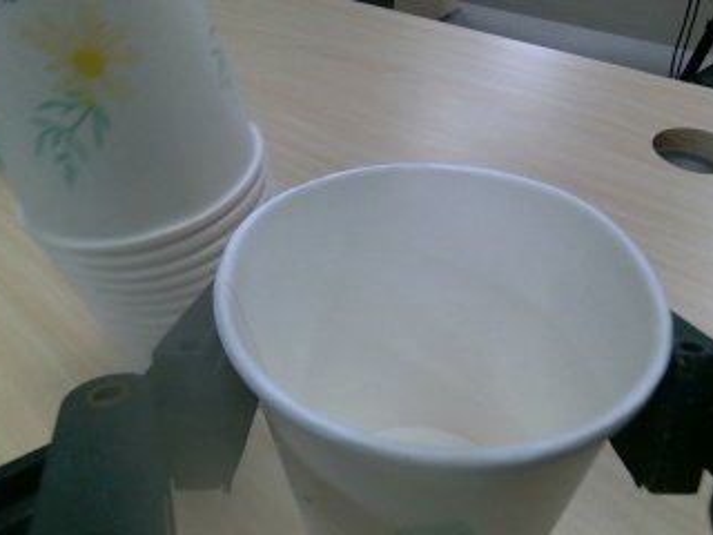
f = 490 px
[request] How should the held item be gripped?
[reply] Grip it gently and evenly from both sides, as its thin walls could crush easily.
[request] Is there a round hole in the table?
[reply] Yes, there is a round hole in the tabletop on the right.
[request] depth from camera for the stacked cups at pixel (110, 123)
[millimetres]
[reply] About 111 mm.
[request] Estimate the camera's range to the point at (397, 259). [millimetres]
[reply] It's 108 mm away.
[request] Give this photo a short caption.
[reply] A gripper holds an empty white paper cup above a wooden table, beside a stack of flower-print cups.
[request] At what distance from the camera does the point at (549, 281) appear (millimetres)?
[reply] Roughly 93 mm.
[request] Need depth of the point at (101, 230) from the camera. [millimetres]
[reply] That's 126 mm.
